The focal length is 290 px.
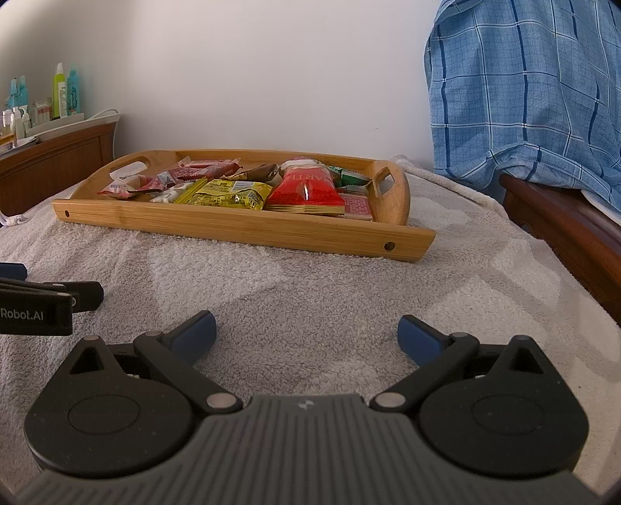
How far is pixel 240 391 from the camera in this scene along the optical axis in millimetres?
116

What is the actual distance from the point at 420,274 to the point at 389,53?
57.3 centimetres

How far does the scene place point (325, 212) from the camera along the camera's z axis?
0.228 metres

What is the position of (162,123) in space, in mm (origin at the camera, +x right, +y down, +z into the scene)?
(-390, -332, 656)

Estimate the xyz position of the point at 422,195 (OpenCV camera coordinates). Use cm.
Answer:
(15.7, -7.2, 37.0)

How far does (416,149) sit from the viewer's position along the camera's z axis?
24.62 inches

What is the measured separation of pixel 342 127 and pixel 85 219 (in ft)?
1.848

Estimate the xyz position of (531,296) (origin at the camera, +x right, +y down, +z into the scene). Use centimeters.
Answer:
(18.0, 3.9, 17.9)

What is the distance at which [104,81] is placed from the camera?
1.947ft

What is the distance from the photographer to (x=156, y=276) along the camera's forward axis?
0.180 m

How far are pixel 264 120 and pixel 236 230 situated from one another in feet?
1.715

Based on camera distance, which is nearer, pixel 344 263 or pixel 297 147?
pixel 344 263

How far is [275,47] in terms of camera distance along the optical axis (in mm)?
552

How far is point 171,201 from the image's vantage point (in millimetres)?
238

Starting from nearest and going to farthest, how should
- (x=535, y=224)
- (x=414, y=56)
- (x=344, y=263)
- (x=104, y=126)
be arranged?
1. (x=344, y=263)
2. (x=535, y=224)
3. (x=414, y=56)
4. (x=104, y=126)

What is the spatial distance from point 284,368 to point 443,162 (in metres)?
0.605

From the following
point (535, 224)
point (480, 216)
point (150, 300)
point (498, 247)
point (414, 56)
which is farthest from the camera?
point (414, 56)

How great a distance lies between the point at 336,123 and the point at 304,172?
1.477ft

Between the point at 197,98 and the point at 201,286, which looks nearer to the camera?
the point at 201,286

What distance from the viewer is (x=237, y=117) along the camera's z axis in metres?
0.641

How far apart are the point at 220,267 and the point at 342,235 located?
8.7 centimetres

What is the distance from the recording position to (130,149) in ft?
2.277
